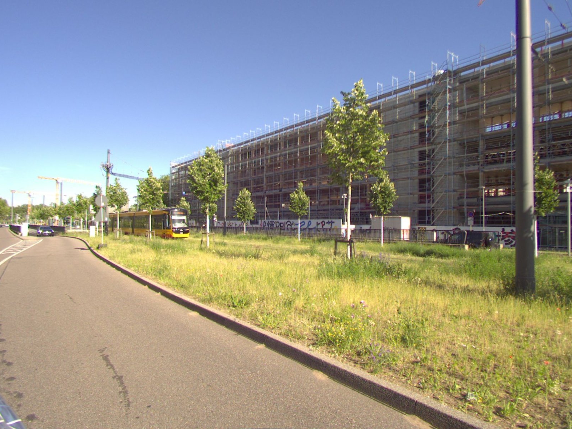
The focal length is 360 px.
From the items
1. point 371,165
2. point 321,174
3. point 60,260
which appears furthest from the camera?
point 321,174

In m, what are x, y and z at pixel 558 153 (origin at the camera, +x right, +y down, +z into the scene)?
(30.24, -6.55, 41.32)

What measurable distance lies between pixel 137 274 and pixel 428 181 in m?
47.5

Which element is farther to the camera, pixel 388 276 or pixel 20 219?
pixel 20 219

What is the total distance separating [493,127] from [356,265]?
39.7 metres

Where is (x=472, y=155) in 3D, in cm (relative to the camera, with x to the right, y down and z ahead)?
(2145, -661, 4226)

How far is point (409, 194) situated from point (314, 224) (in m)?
14.0

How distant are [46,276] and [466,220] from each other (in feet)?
151

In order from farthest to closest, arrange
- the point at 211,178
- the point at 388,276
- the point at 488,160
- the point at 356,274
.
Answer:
1. the point at 488,160
2. the point at 211,178
3. the point at 388,276
4. the point at 356,274

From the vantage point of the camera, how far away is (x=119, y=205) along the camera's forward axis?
34.6 metres

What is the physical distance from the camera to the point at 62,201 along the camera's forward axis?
69.9 m

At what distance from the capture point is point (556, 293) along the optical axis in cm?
739

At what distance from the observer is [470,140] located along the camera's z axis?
144 feet

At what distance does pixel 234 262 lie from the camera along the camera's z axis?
13080 millimetres

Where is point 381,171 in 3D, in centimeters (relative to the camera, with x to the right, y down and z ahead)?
(299, -133, 1136)

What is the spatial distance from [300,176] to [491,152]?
33.9 meters

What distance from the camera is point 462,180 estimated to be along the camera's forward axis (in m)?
45.3

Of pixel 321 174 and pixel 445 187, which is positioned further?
pixel 321 174

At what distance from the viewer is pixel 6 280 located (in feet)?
31.5

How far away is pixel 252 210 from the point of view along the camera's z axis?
44130 millimetres

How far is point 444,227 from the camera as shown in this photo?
1634 inches

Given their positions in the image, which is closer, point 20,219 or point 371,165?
point 371,165

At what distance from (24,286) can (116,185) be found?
94.6ft
